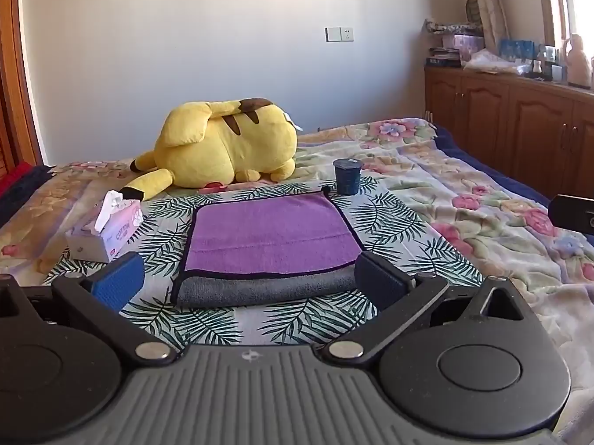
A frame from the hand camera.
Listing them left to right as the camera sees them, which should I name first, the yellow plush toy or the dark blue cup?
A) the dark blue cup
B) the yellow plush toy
B) the yellow plush toy
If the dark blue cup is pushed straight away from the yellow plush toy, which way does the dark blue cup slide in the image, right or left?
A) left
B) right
B) right
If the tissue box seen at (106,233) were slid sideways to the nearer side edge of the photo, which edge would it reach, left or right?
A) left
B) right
A) left
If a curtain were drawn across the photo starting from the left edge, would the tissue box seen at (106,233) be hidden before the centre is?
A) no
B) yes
B) yes
